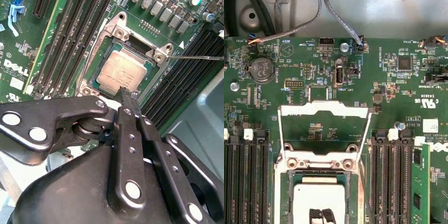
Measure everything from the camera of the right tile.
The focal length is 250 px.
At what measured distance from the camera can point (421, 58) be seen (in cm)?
22.4

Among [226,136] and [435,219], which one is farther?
[435,219]

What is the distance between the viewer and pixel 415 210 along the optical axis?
0.666 feet

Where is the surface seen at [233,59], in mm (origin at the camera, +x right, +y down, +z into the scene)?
(-90, -46, 208)

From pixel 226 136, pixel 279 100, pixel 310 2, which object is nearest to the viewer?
pixel 226 136

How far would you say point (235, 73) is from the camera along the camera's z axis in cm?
20.8

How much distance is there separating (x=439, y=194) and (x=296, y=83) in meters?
0.155

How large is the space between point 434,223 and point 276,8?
0.231 metres

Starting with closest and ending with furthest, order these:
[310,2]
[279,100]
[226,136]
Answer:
[226,136]
[279,100]
[310,2]

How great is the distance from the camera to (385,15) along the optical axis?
0.781 feet

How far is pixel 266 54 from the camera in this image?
0.693 feet

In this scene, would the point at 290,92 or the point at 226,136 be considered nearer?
the point at 226,136

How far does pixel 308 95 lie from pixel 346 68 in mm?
40

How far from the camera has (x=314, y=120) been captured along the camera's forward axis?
21.2cm

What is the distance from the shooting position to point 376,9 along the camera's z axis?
23.7 cm

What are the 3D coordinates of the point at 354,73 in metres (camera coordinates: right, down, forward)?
(0.015, -0.032, 0.211)

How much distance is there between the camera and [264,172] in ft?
0.666

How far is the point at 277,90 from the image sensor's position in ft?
0.690

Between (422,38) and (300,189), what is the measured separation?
0.175m

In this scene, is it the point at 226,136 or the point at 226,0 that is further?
the point at 226,0

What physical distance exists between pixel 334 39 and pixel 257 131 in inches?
4.01

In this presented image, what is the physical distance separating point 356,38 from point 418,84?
0.079 m

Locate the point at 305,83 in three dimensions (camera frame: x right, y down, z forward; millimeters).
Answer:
(-26, -25, 213)
